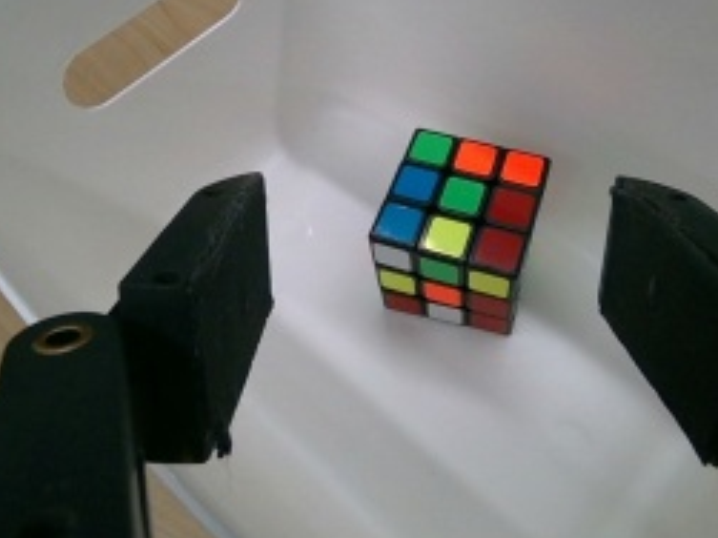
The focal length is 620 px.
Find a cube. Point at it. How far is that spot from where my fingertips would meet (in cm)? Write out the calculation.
Where the fingertips would meet: pixel (434, 236), depth ~ 11.2 cm
Cube: pixel (456, 221), depth ~ 22.8 cm
Ahead = object depth - fingertip depth = 22.8 - 11.2 = 11.6 cm
Right of the fingertips ~ 1.7 cm
Down from the fingertips ~ 0.1 cm
Straight-line distance = sqrt(ahead**2 + right**2 + down**2) = sqrt(11.6**2 + 1.7**2 + 0.1**2) = 11.7 cm
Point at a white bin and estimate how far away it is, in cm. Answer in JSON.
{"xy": [459, 7], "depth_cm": 24.4}
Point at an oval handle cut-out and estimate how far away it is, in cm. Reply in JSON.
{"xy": [190, 10], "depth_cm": 39.6}
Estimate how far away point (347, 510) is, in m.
0.231
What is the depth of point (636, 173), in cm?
23.6
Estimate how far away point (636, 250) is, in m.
0.092
